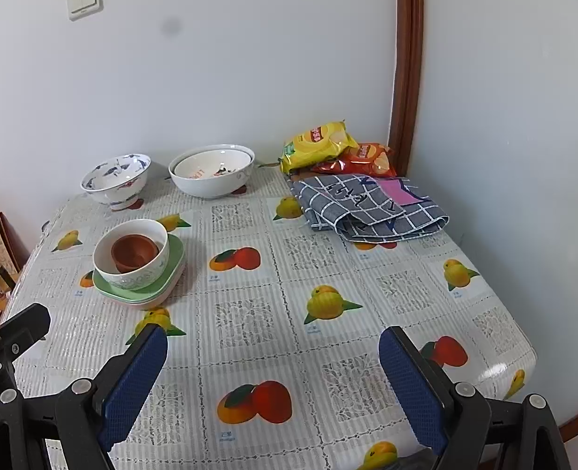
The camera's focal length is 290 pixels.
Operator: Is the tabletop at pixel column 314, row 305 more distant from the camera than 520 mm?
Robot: Nope.
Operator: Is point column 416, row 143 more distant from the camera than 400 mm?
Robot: Yep.
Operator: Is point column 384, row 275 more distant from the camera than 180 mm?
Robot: Yep.
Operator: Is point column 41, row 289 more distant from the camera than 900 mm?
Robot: Nope.
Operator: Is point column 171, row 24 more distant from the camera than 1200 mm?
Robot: Nope.
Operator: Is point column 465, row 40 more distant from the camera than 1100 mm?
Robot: Nope.
